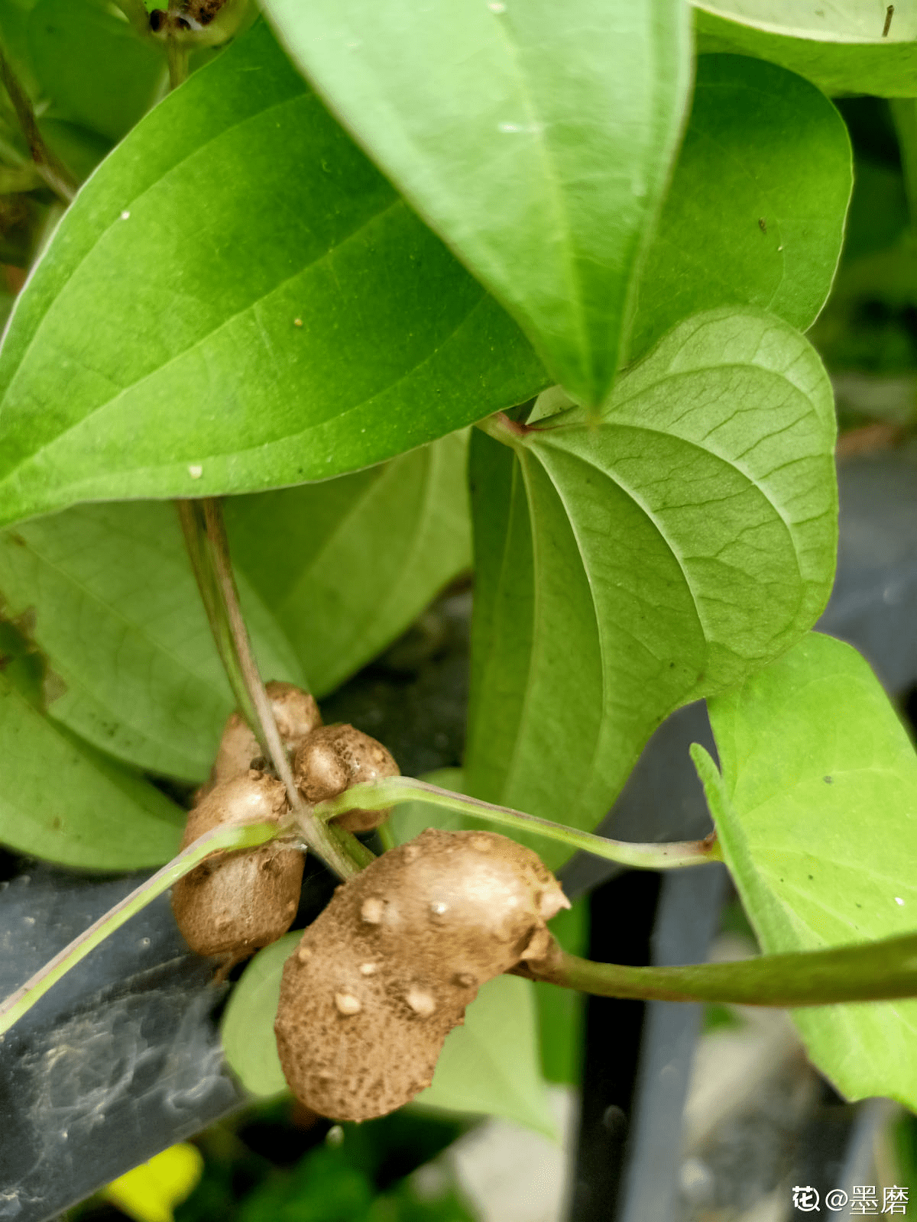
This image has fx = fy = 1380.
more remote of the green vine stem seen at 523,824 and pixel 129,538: Pixel 129,538.
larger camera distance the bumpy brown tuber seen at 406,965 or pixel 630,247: The bumpy brown tuber seen at 406,965.
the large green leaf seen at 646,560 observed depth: 12.9 cm.
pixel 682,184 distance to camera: 12.5 cm.
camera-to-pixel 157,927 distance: 13.7 cm.
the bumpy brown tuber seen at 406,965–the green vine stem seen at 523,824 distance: 1.5 cm.
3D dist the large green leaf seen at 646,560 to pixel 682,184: 3.4 cm.
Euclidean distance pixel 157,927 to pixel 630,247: 8.3 cm.
